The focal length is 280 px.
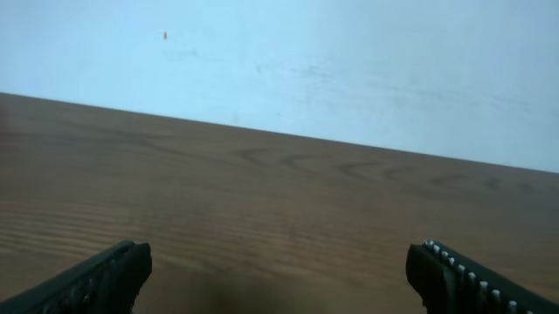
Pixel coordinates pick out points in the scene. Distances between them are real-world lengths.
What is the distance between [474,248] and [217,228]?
393 millimetres

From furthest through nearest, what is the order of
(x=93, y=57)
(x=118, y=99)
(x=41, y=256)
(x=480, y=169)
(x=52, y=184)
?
(x=480, y=169) → (x=118, y=99) → (x=93, y=57) → (x=52, y=184) → (x=41, y=256)

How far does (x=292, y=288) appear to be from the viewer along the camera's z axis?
33.3 centimetres

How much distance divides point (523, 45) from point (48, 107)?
0.925 m

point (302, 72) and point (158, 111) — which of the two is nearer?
point (302, 72)

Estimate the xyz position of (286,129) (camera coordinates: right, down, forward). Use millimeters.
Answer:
(12, -61, 625)

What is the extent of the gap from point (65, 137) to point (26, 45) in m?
0.202

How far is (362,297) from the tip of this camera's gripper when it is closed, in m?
0.293

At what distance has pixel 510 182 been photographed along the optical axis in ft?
2.036

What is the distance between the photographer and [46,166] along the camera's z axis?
426 millimetres

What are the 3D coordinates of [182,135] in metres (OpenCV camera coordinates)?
(-0.193, -0.043, 0.554)

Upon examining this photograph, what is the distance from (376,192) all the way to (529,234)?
26.9cm

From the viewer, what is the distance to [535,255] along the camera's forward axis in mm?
445

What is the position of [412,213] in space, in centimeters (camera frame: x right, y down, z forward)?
(22.2, 9.5, 48.0)

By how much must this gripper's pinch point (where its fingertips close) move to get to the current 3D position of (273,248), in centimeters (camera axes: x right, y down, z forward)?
(-0.9, 8.6, 27.9)

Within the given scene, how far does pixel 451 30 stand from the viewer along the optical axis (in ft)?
1.684

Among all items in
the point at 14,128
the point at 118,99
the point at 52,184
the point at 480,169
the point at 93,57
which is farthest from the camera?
the point at 480,169

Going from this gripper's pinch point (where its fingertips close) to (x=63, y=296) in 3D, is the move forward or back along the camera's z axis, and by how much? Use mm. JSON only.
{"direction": "back", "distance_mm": 32}

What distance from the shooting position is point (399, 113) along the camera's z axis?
0.605 m

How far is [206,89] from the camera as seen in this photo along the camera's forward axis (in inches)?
22.50

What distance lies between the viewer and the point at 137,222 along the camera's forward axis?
37.0 centimetres

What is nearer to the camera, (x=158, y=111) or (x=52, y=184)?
(x=52, y=184)

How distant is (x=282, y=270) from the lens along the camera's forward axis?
0.349 m

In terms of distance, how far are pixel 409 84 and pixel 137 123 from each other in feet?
1.804

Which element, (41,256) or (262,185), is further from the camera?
(262,185)

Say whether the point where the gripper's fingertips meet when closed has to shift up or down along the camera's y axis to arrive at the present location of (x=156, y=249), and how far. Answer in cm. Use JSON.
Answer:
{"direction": "down", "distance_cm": 7.8}

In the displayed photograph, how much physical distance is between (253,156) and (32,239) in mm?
331
